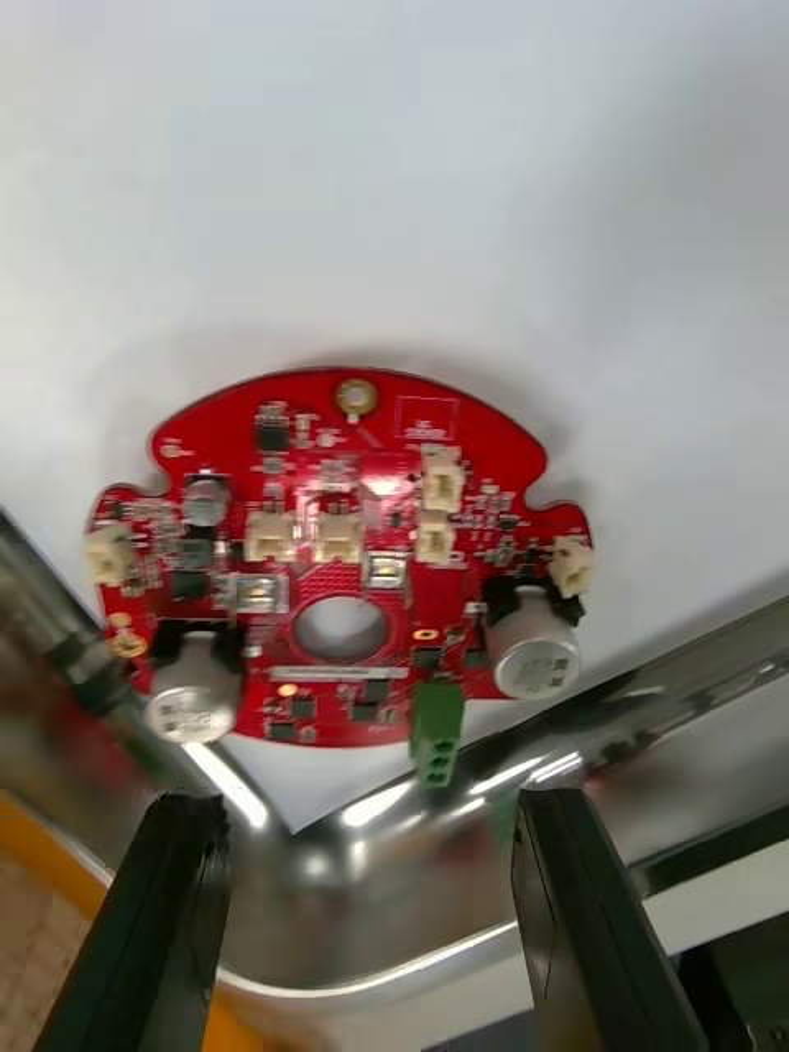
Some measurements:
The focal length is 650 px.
### Which one is less deep in the scene, the round red circuit board seen at [415, 502] or the green connector seen at [436, 717]?
the round red circuit board

### How long is the green connector seen at [436, 717] in actual size? No need to be exact.
2 cm

